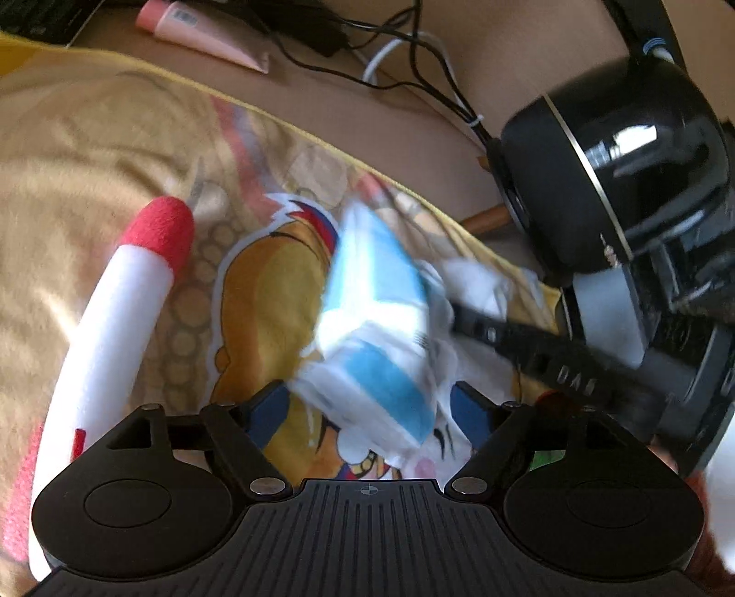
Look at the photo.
Work out how far pixel [175, 543] is from the camera's viewpoint.
[A] 3.9 cm [B] 2.2 cm
[A]
how much deeper in the frame is pixel [317, 104] than pixel [448, 451]
[A] 1.9 cm [B] 3.9 cm
[B]
Along the viewing direction, how far away is pixel [305, 44]?
[A] 11.6 cm [B] 7.6 cm [C] 27.1 cm [D] 17.7 cm
[C]
Work out how far pixel [137, 167] is from the camera's viewpoint.
[A] 13.4 cm [B] 9.2 cm [C] 6.3 cm
[A]
Which has more distance from the camera: pixel [400, 16] or pixel [108, 115]?
[A] pixel [108, 115] [B] pixel [400, 16]
[B]
Pixel [317, 104] to pixel [108, 115], how far?
[A] 24.6 cm [B] 16.8 cm [C] 11.5 cm
[B]
